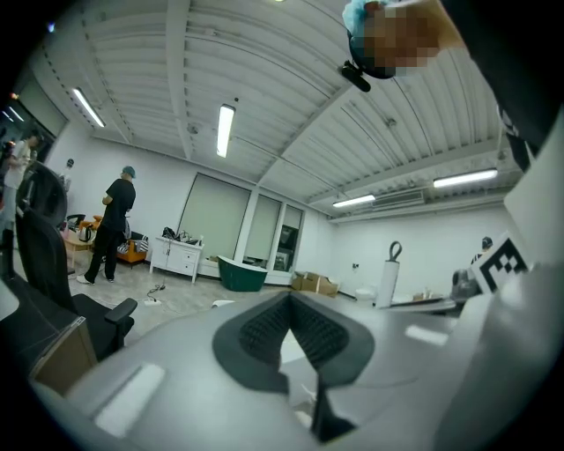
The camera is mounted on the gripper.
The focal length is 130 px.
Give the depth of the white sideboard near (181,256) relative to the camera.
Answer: 2.148 m.
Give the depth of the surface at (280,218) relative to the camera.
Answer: 3.773 m.
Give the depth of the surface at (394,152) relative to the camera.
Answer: 1.547 m.
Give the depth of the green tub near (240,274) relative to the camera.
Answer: 2.511 m.
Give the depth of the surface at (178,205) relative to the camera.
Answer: 2.605 m.
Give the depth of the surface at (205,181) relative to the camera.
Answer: 2.973 m.
